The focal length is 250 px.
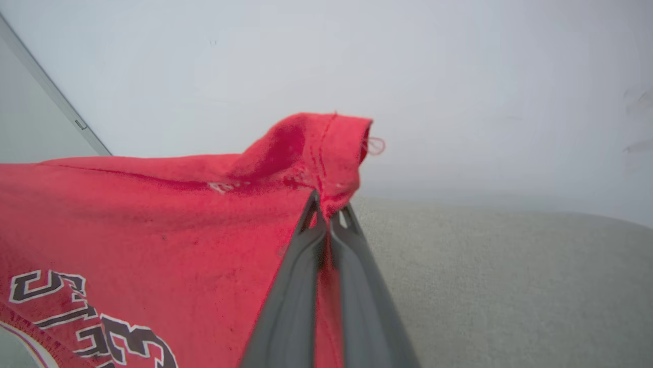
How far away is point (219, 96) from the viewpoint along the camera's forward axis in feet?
1.822

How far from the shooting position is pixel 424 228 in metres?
0.368

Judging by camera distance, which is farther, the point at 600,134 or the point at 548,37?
the point at 600,134

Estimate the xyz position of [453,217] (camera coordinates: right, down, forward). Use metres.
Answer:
(0.195, 0.051, 0.382)

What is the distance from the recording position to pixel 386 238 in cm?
36.0

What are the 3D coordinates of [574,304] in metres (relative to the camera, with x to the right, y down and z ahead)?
(0.268, 0.130, 0.258)

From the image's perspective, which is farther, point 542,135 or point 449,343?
point 542,135

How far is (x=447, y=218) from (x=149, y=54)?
27.15 inches

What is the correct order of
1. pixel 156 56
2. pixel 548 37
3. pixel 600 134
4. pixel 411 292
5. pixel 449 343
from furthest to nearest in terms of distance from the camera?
pixel 156 56, pixel 600 134, pixel 548 37, pixel 411 292, pixel 449 343

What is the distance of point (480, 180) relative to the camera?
1.697 ft

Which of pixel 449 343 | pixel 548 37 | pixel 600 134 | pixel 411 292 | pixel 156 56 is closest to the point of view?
pixel 449 343

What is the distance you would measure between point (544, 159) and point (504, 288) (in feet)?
1.030

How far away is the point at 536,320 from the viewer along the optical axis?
0.250 m

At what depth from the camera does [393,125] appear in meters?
0.492

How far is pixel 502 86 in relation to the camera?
0.400 meters

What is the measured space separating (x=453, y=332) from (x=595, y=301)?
16.5 centimetres

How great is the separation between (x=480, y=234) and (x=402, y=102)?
0.259m

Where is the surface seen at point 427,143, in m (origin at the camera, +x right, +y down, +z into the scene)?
(0.202, -0.082, 0.497)

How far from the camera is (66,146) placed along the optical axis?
778mm

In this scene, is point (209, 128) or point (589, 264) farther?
point (209, 128)

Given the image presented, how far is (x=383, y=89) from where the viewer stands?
0.455 m

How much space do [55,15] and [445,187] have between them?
991 mm

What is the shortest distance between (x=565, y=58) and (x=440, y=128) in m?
0.201
